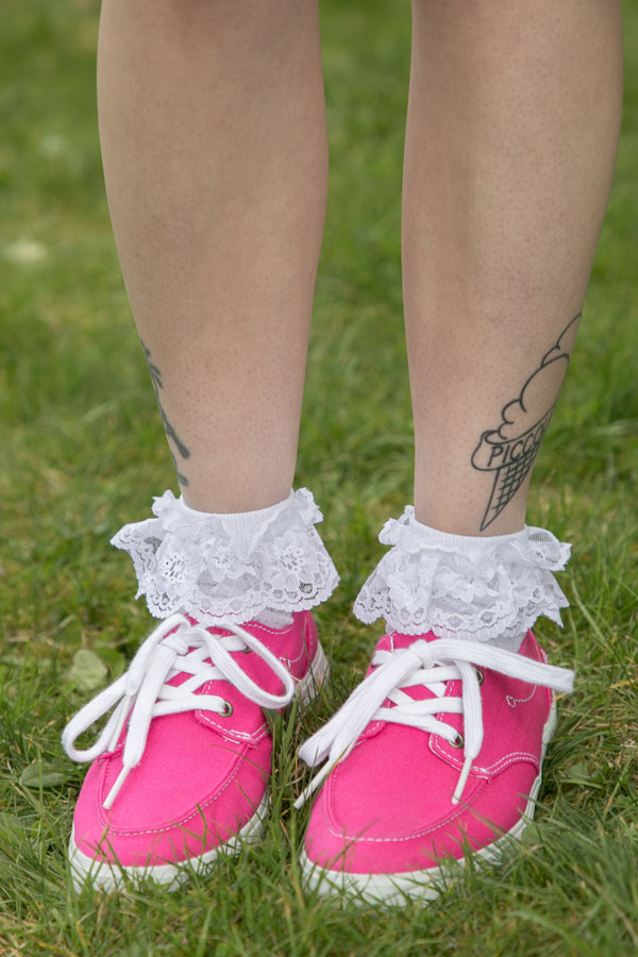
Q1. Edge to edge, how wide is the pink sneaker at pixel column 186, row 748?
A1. 3.6 in

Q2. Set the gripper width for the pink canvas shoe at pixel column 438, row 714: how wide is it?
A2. 3.5 in

